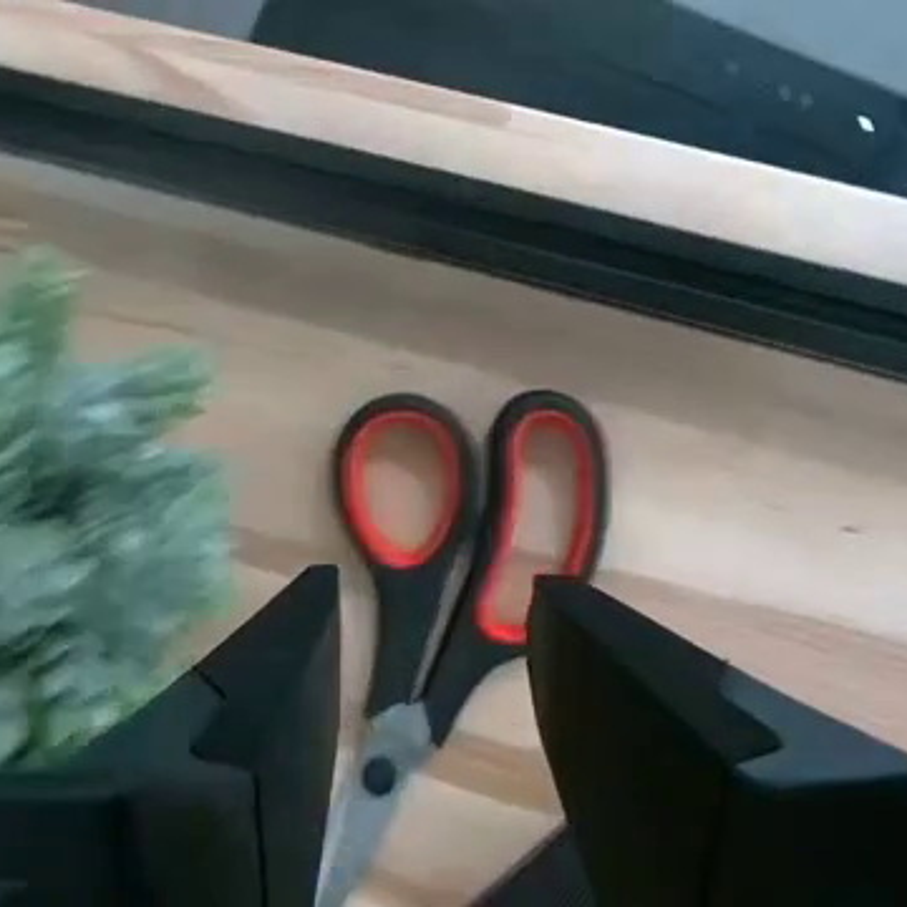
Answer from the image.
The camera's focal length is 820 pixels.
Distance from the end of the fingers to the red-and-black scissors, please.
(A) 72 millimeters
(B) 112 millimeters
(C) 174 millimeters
B
